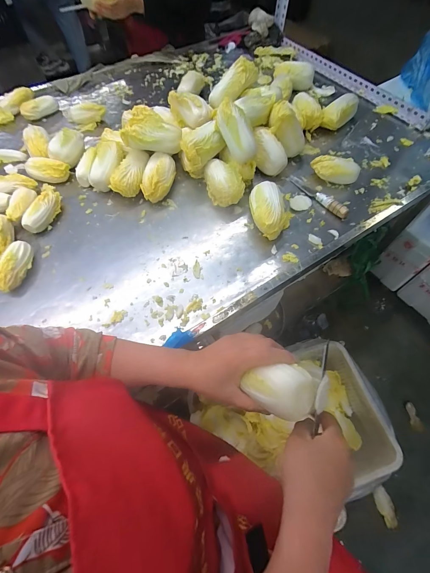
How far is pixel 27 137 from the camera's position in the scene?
0.71 m

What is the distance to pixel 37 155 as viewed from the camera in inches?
28.05

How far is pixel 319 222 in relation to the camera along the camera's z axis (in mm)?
642

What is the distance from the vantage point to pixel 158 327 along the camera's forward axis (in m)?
0.52

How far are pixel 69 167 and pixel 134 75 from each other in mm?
602

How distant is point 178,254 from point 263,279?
0.20 metres

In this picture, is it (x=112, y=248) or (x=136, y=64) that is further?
(x=136, y=64)

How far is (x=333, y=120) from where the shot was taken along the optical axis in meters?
0.77

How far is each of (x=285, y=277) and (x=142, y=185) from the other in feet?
1.36

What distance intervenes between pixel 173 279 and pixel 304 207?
1.231 ft

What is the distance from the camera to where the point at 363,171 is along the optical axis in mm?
729

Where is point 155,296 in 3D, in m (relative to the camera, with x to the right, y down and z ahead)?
(-0.125, 0.020, 0.552)

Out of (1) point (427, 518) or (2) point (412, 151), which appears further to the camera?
(1) point (427, 518)

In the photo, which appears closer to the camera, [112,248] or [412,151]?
[112,248]

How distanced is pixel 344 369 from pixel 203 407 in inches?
21.24

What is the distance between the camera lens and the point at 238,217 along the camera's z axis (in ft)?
2.15

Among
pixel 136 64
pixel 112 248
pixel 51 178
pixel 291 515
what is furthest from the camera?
pixel 136 64

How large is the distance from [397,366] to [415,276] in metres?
0.46

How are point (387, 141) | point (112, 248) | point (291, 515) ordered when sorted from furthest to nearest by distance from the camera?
point (387, 141) > point (112, 248) > point (291, 515)

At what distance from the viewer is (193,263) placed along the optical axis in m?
0.59

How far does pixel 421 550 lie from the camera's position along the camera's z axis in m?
1.01

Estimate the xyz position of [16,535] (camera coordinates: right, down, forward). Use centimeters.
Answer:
(-11.0, 13.8, 14.5)

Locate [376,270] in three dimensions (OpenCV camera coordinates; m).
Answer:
(0.805, -0.079, 1.313)
